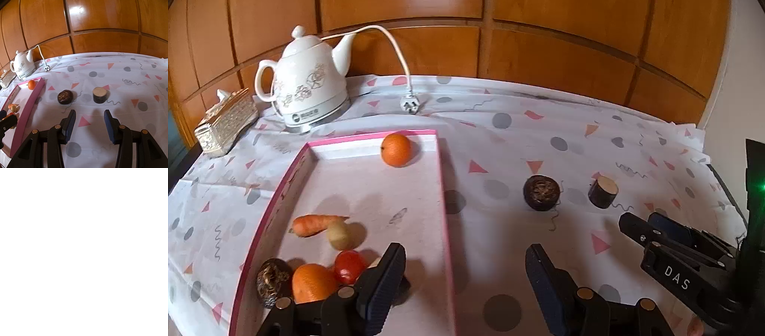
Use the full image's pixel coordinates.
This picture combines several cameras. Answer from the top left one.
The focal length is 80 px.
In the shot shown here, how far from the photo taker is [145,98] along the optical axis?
16.9cm

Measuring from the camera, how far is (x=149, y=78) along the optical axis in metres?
0.226

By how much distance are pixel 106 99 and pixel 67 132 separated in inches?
5.83

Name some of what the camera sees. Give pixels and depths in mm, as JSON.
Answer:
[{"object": "patterned cloth", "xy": [143, 90], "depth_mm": 191}]

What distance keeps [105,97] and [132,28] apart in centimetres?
40.1

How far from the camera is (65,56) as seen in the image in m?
0.433

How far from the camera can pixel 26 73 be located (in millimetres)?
401

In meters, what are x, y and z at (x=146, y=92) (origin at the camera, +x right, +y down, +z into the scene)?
(0.186, 0.021, 0.185)

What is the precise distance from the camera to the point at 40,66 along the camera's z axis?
487 millimetres

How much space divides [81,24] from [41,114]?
0.438m

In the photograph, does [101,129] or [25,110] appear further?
[25,110]

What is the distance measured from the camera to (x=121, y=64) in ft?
0.919

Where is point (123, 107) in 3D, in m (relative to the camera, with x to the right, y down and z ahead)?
(0.094, 0.055, 0.165)

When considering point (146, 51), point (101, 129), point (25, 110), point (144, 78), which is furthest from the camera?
point (146, 51)

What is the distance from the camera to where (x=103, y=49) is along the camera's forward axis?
0.407 metres

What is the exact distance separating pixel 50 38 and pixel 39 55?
16.2 centimetres

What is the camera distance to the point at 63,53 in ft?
1.518

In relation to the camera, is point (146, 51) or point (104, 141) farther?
point (146, 51)
